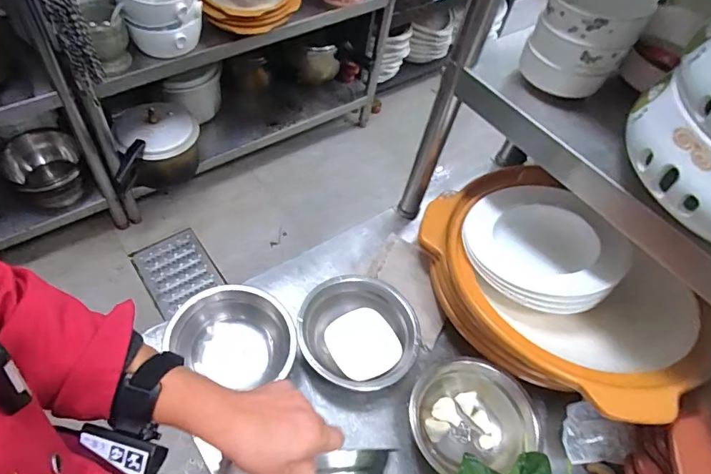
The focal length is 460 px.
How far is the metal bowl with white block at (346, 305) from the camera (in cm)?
67.3
